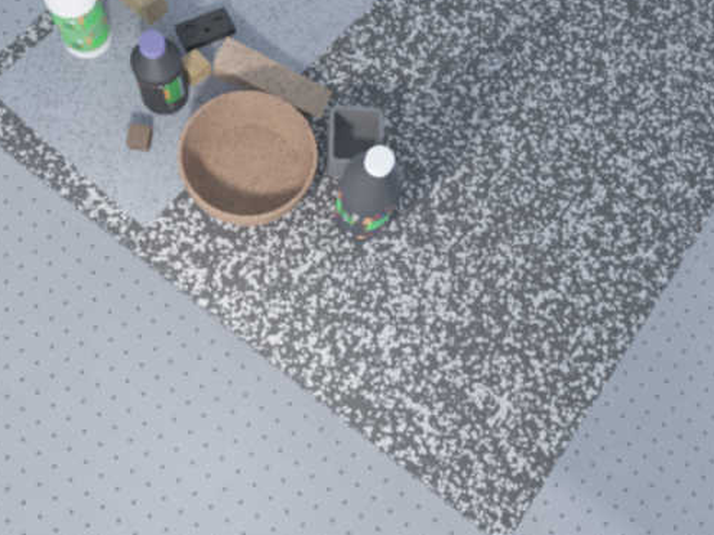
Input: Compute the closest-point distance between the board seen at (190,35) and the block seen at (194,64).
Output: Roughly 1.4 centimetres.
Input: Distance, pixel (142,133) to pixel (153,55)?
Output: Roughly 12.3 centimetres.
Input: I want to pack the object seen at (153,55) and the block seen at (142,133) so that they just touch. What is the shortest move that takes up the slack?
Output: Roughly 2.9 centimetres.
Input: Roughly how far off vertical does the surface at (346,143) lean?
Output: Roughly 90 degrees.
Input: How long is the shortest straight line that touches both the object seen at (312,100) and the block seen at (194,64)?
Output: Roughly 0.7 centimetres.
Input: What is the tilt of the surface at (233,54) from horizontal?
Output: Roughly 15 degrees.
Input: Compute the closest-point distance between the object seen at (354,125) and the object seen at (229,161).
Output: Roughly 1.7 centimetres.
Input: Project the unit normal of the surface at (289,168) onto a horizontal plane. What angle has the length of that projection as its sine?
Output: Roughly 0 degrees.
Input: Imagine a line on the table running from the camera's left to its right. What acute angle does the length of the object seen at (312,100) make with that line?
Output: Roughly 20 degrees.
